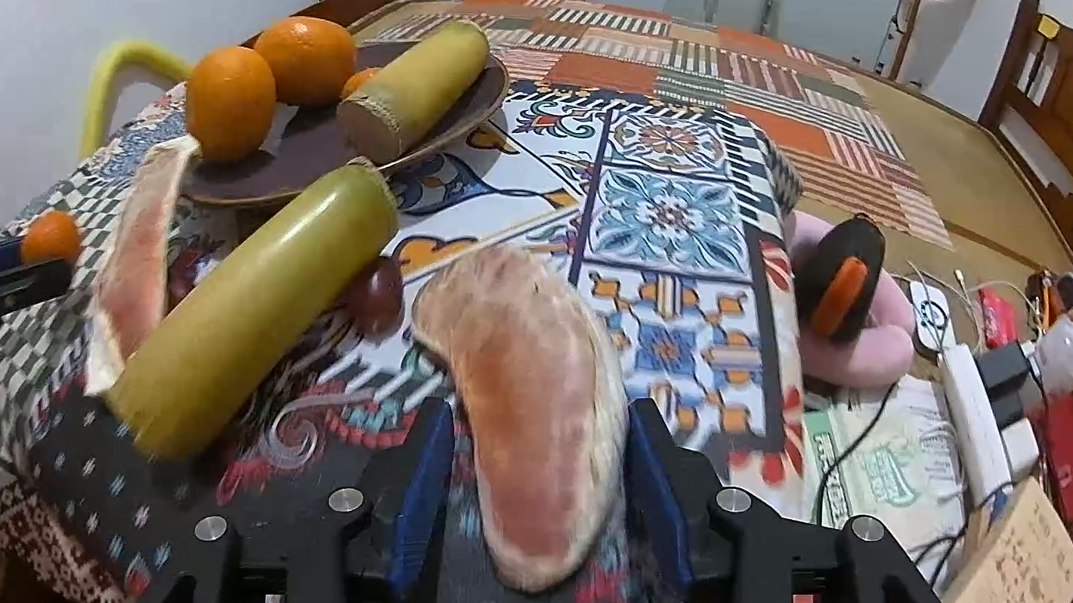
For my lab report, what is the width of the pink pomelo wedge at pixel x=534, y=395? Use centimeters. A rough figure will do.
4 cm

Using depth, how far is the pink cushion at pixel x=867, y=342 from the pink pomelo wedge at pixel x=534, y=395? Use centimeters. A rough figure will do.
34 cm

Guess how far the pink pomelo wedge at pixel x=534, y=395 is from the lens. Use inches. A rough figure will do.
4 in

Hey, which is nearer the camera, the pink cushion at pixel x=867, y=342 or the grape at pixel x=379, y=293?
The grape

